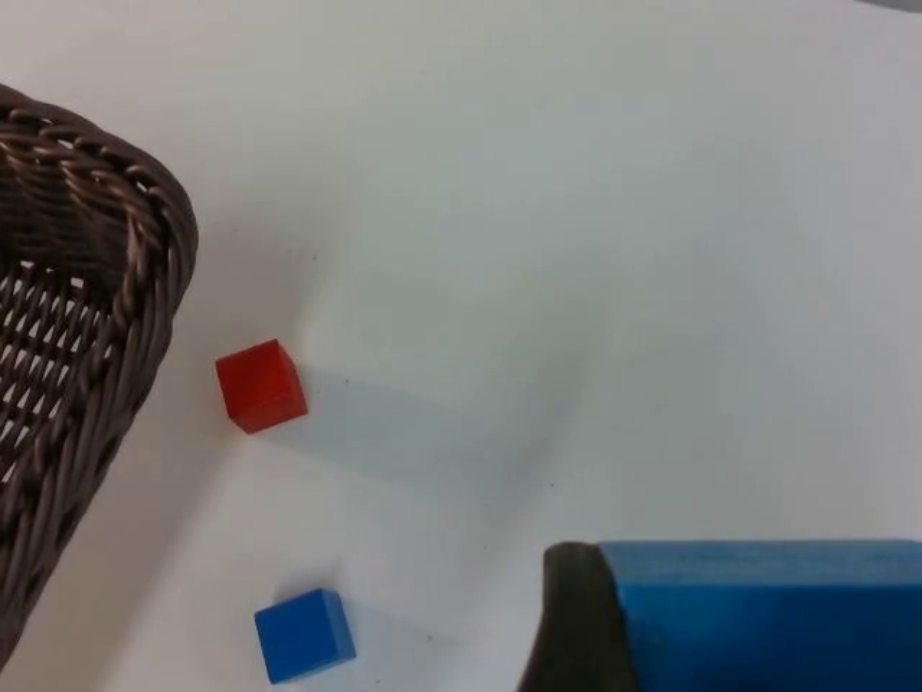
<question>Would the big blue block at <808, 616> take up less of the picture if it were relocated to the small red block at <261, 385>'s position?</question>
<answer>Yes</answer>
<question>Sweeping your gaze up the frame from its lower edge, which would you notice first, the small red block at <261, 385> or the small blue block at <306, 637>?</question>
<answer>The small blue block</answer>
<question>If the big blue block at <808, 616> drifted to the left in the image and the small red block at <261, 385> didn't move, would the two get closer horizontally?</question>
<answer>Yes</answer>
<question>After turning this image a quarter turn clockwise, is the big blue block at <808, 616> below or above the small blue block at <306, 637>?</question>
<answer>Below</answer>
